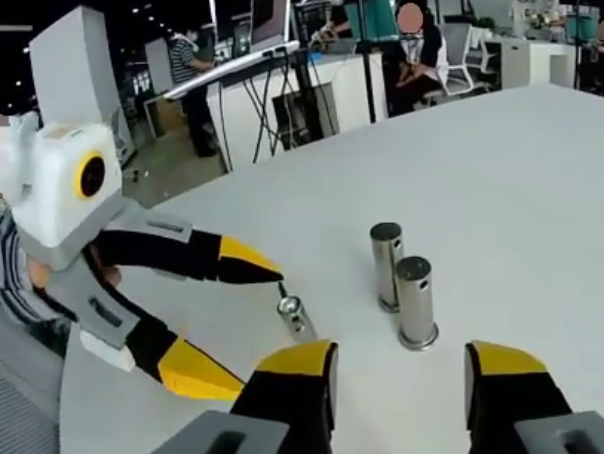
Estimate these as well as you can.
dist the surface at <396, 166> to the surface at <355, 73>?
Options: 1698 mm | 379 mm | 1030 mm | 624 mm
1698 mm
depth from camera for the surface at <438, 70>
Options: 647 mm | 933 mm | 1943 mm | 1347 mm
1943 mm
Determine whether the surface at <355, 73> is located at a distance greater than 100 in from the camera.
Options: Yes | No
No
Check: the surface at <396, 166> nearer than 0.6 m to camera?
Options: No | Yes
Yes
